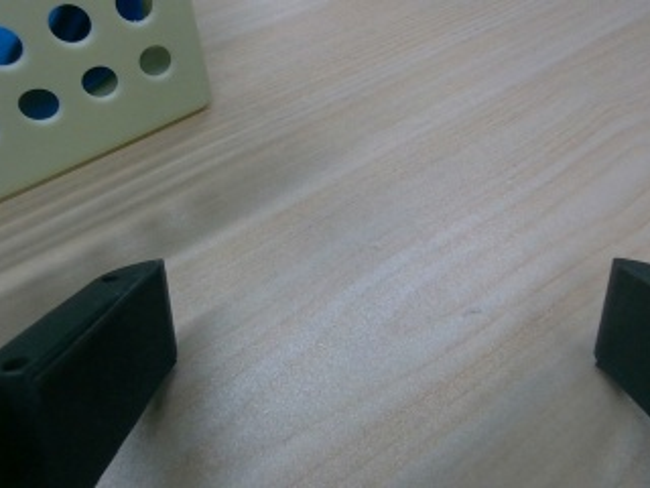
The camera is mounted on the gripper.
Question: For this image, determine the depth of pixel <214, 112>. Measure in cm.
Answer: Roughly 14.3 cm from the viewpoint.

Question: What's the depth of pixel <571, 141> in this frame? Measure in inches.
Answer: Approximately 5.1 in.

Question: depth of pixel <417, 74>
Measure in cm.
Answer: Roughly 15.1 cm from the viewpoint.

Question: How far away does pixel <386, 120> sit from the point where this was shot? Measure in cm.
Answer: Depth: 13.8 cm.

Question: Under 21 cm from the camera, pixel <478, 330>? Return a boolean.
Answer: true

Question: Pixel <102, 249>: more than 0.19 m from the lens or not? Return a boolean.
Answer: false

